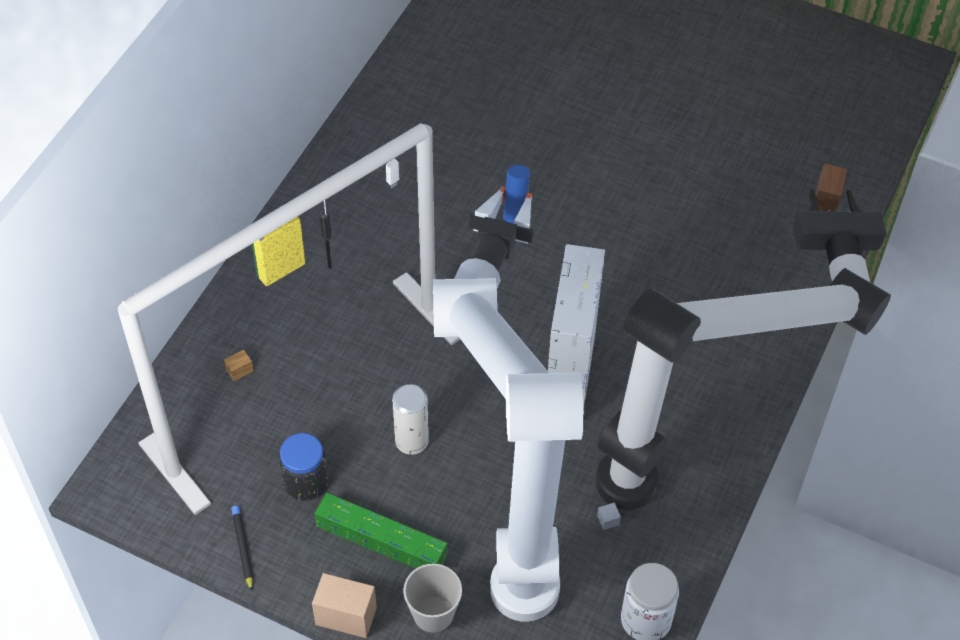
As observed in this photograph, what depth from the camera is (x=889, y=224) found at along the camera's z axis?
359.7cm

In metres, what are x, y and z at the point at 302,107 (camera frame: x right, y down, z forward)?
(-0.310, -0.371, 2.921)

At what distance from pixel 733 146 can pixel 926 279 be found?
46.9cm

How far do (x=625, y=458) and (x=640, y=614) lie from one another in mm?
235

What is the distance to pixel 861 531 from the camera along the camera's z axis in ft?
11.147

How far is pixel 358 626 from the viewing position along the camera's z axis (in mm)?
2444

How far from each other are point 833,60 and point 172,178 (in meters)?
1.300

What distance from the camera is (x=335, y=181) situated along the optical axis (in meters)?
2.358

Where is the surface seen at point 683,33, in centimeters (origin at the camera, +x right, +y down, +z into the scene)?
(38.6, -54.3, 317.0)

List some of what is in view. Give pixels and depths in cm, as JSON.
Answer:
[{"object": "block", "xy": [238, 365], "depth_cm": 270.5}, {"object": "marker", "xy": [242, 545], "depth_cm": 254.3}]

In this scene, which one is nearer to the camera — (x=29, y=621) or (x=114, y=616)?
(x=114, y=616)

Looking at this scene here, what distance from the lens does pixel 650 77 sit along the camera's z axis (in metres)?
3.106

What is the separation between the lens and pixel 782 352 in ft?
9.073

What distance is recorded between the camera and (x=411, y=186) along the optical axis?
9.695 ft

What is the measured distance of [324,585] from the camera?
95.95 inches

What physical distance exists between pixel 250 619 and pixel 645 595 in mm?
1161

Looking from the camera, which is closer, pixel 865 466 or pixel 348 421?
pixel 348 421

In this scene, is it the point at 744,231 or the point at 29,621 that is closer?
the point at 744,231
